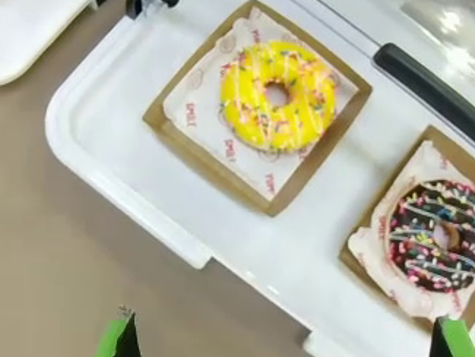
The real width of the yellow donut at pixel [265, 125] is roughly 9.2 cm.
